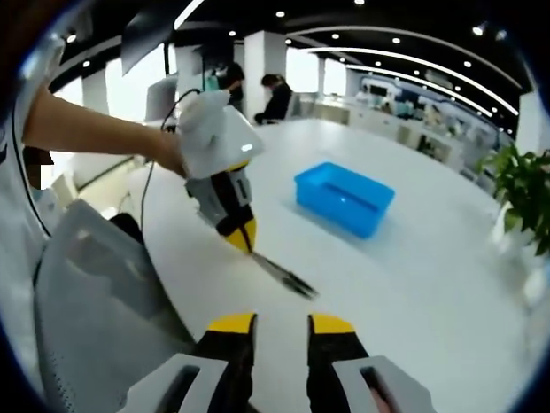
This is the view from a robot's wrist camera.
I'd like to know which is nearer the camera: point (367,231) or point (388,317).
That's point (388,317).

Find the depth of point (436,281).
The depth is 20.6 centimetres.

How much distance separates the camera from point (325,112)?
Depth: 250.8 centimetres.

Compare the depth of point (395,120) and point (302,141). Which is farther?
I think point (395,120).

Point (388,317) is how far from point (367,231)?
Roughly 14.6 centimetres.

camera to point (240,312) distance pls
20.0 centimetres or so.

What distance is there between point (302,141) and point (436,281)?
approx 66.9 centimetres

